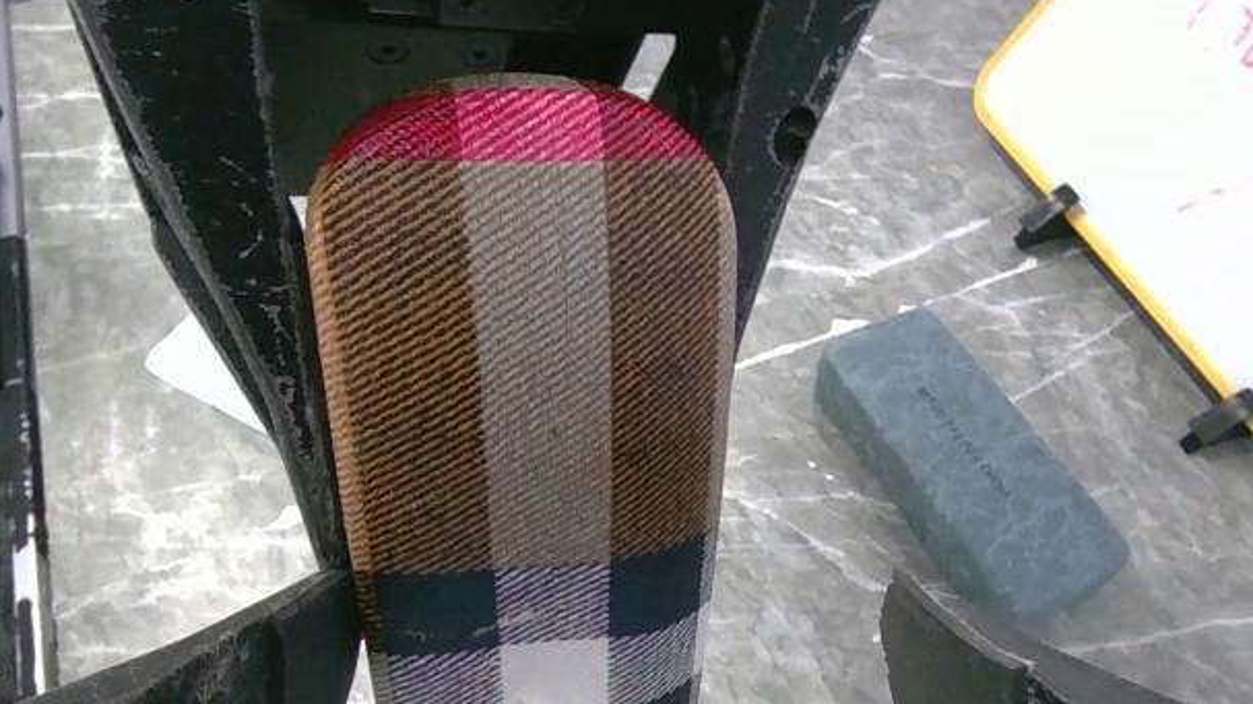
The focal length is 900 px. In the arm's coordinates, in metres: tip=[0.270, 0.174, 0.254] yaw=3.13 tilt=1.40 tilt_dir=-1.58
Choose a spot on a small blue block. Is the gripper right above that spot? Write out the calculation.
Small blue block: at (1016, 531)
Where the gripper would land: (623, 597)
Gap right in the picture ≈ 0.163 m
Gap up in the picture ≈ 0.122 m
Picture right, in the arm's axes = (cos(yaw), sin(yaw)) = (cos(3.13), sin(3.13)) = (-1.000, 0.012)
Picture up, in the arm's axes = (-sin(yaw), cos(yaw)) = (-0.012, -1.000)
Move = gap right * picture right + gap up * picture up = 0.163 * (-1.000, 0.012) + 0.122 * (-0.012, -1.000) = (-0.164, -0.120) m
Target = tip + move = (0.270, 0.174) + (-0.164, -0.120) = (0.106, 0.054) m
Length of the move = sqrt((-0.164)^2 + (-0.120)^2) = 0.203 m
Lined up (within 0.02 m)? 0.203 >= 0.02, so no
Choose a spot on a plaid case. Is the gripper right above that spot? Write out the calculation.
Plaid case: at (523, 273)
Where the gripper would land: (623, 597)
Gap right in the picture ≈ -0.011 m
Gap up in the picture ≈ 0.024 m
Picture right, in the arm's axes = (cos(yaw), sin(yaw)) = (cos(3.13), sin(3.13)) = (-1.000, 0.012)
Picture up, in the arm's axes = (-sin(yaw), cos(yaw)) = (-0.012, -1.000)
Move = gap right * picture right + gap up * picture up = -0.011 * (-1.000, 0.012) + 0.024 * (-0.012, -1.000) = (0.011, -0.024) m
Target = tip + move = (0.270, 0.174) + (0.011, -0.024) = (0.281, 0.150) m
Length of the move = sqrt(0.011^2 + (-0.024)^2) = 0.026 m
Lined up (within 0.02 m)? 0.026 >= 0.02, so no
